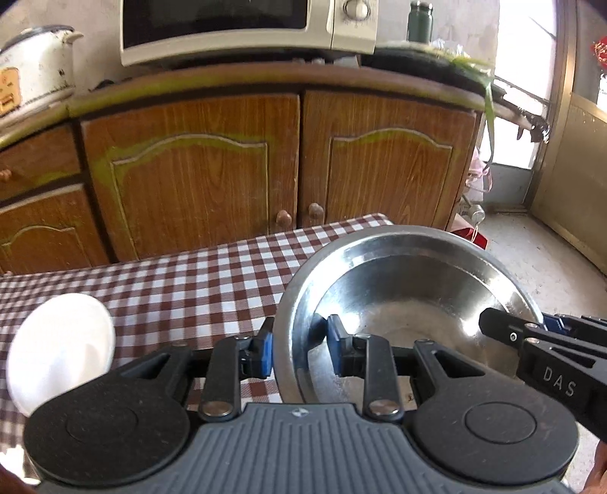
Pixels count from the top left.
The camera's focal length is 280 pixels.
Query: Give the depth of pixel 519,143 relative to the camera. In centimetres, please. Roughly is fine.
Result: About 131 centimetres from the camera.
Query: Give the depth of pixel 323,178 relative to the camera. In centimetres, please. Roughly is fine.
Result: About 48 centimetres from the camera.
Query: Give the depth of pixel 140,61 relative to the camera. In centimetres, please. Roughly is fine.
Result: About 34 centimetres from the camera.
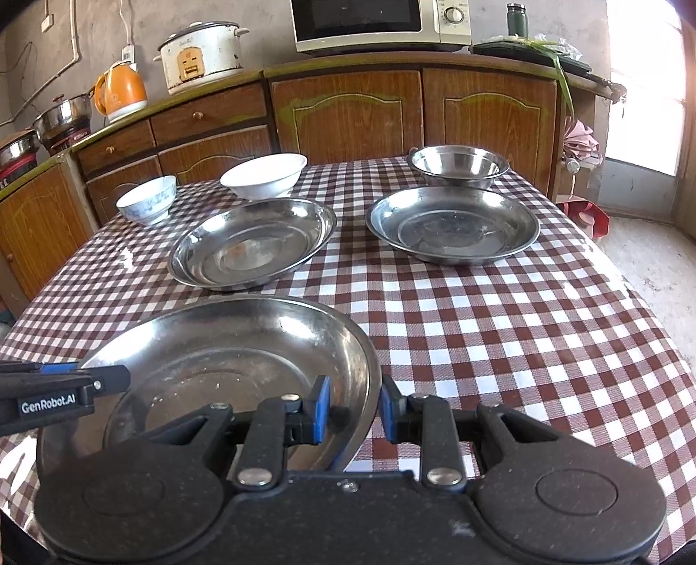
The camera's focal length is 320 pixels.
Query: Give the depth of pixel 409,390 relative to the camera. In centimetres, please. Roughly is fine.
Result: About 22 centimetres from the camera.
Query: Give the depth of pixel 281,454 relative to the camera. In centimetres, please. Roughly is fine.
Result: About 6 centimetres from the camera.
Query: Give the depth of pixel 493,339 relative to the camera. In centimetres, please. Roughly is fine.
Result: About 24 centimetres from the camera.
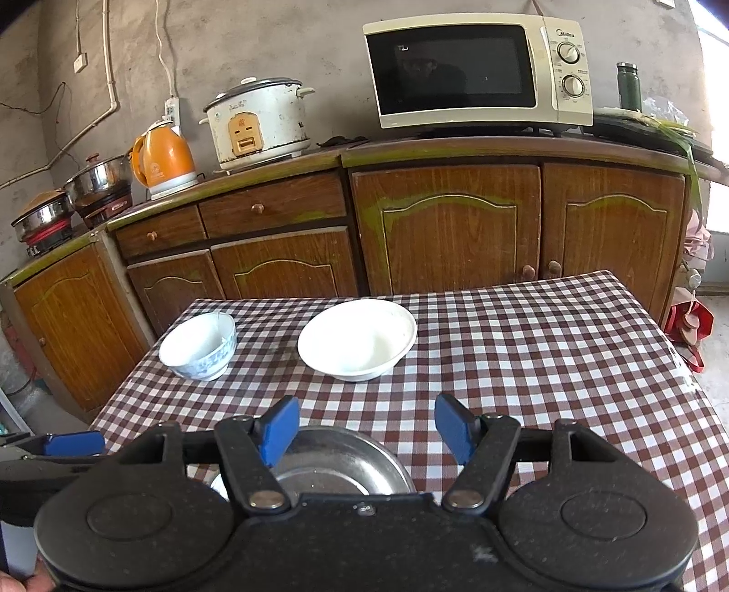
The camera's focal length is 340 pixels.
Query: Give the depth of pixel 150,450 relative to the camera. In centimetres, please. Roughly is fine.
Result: About 7 centimetres from the camera.
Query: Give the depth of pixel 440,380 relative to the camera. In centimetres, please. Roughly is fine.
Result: About 41 centimetres from the camera.
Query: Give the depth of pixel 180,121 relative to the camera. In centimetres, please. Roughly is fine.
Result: About 105 centimetres from the camera.
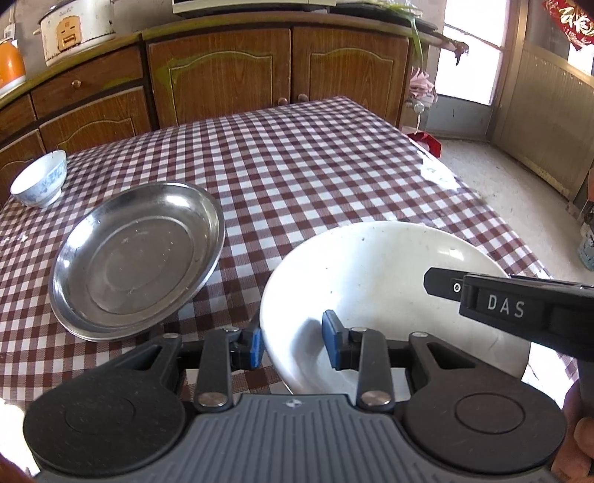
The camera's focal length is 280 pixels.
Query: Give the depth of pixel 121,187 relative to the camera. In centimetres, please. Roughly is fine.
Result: About 36 centimetres from the camera.
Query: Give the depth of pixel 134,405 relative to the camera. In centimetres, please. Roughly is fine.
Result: About 5 centimetres from the camera.
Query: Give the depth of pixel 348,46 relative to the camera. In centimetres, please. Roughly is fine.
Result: About 60 centimetres from the camera.
